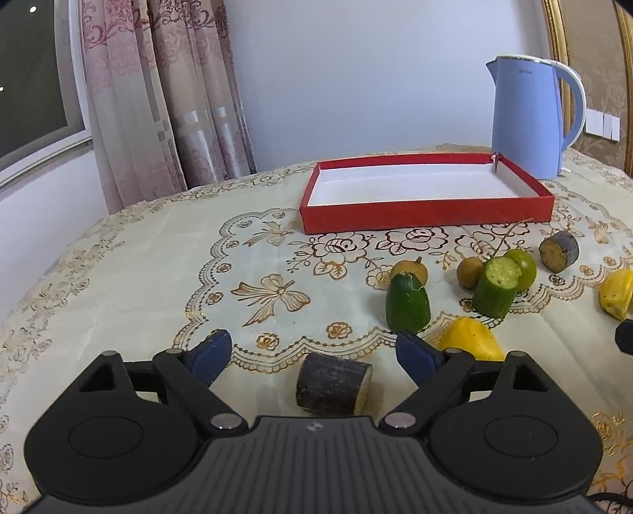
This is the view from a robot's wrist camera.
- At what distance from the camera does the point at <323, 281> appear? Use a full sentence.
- The range from the camera to the point at <323, 281> is 259 millimeters.
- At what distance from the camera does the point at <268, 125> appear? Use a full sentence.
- The range from the camera to the point at <268, 125> is 1207 millimeters.
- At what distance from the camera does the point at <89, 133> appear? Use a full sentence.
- The range from the camera to the point at <89, 133> is 674 millimeters.
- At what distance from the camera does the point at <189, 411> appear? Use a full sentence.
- The range from the camera to the point at <189, 411> is 64 millimeters.
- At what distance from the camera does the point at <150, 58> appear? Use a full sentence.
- The range from the camera to the point at <150, 58> is 622 millimeters.
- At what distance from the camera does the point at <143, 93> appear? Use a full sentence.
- The range from the camera to the point at <143, 93> is 648 millimeters.
